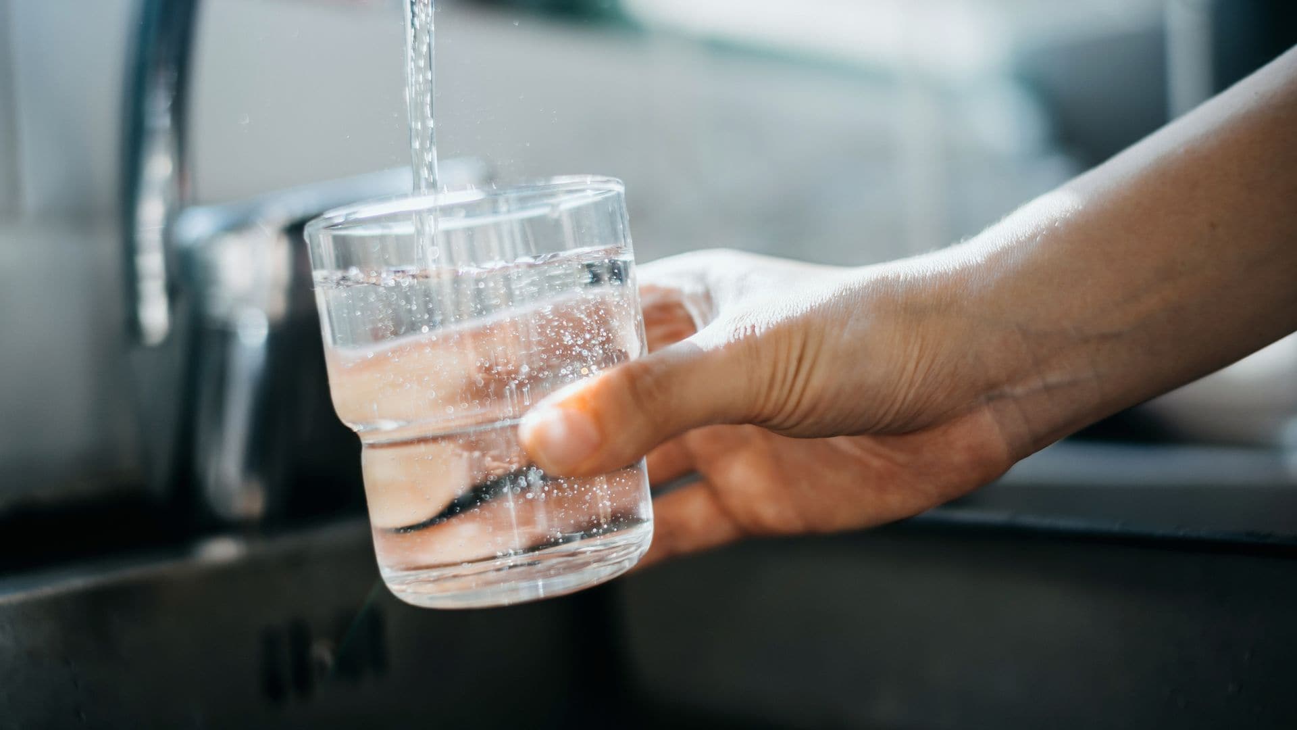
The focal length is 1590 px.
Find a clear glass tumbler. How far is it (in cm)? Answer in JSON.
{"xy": [481, 380], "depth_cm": 36.9}
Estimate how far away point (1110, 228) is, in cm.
44.2
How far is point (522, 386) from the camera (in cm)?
37.4
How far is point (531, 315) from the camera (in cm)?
37.4
